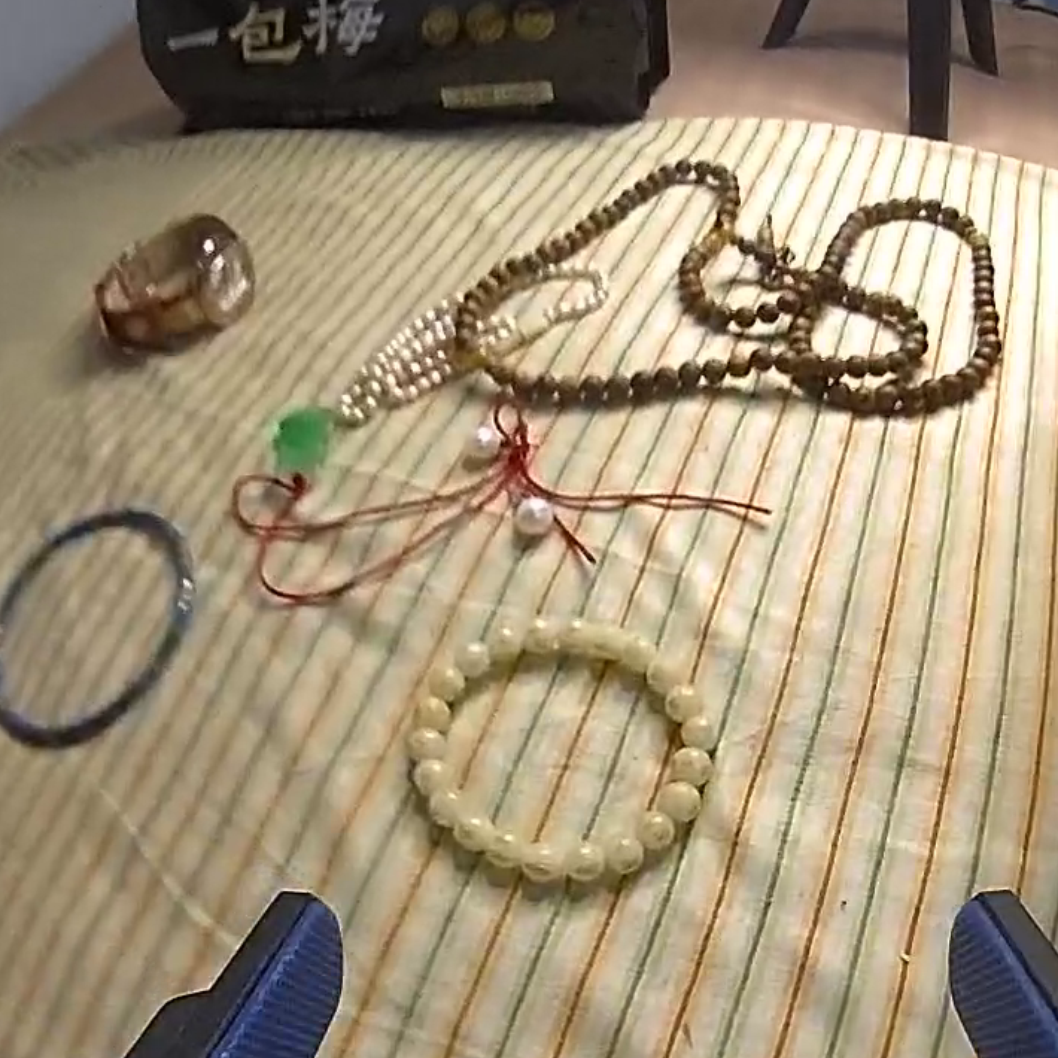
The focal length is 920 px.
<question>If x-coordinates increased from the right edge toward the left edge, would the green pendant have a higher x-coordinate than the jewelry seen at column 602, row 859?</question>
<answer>yes</answer>
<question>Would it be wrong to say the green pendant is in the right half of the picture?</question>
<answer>yes</answer>
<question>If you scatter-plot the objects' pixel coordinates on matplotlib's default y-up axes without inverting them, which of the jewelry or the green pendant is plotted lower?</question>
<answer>the green pendant</answer>
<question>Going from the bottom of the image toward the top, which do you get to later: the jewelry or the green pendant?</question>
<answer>the green pendant</answer>
